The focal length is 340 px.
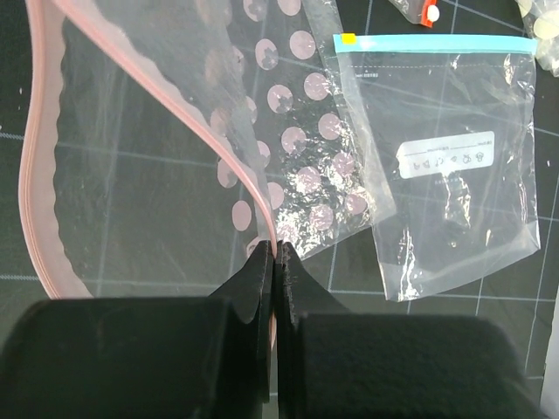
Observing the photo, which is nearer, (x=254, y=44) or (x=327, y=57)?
(x=254, y=44)

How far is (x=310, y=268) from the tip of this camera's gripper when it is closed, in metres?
0.200

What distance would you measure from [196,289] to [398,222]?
22.1 centimetres

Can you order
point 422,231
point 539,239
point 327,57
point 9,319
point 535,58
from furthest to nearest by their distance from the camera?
point 539,239
point 535,58
point 422,231
point 327,57
point 9,319

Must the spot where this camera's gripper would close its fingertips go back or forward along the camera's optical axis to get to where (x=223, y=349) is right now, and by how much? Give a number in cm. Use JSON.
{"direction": "back", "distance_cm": 11.2}

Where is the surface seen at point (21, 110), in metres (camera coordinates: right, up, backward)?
(-0.196, 0.075, -0.256)

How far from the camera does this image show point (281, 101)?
0.318m

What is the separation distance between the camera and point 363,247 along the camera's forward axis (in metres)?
0.359

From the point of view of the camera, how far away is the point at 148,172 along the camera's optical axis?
28.8 centimetres

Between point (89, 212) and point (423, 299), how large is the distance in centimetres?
35.4

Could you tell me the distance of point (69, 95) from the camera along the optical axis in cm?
26.5

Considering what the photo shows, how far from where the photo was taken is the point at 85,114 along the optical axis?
0.883 ft

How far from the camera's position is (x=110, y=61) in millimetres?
272

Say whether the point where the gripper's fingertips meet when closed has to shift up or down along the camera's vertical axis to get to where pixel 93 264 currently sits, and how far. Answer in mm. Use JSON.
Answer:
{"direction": "down", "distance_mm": 28}

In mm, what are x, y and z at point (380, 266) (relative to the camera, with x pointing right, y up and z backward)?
(107, -62, -368)

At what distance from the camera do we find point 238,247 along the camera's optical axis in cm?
31.7

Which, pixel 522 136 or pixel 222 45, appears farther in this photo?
pixel 522 136

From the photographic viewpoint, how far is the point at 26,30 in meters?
0.254

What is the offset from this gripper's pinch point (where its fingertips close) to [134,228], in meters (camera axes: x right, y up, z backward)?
(-0.121, 0.002, -0.139)

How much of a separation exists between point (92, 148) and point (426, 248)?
0.348 metres

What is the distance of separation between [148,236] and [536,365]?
0.528 m

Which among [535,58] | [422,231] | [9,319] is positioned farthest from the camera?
[535,58]

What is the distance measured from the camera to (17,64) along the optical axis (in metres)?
0.253

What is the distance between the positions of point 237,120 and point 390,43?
18.2 centimetres

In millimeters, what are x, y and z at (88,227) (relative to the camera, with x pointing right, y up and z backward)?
(-157, -15, -277)

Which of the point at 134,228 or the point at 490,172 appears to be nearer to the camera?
the point at 134,228

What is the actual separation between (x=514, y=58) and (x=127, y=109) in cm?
43.0
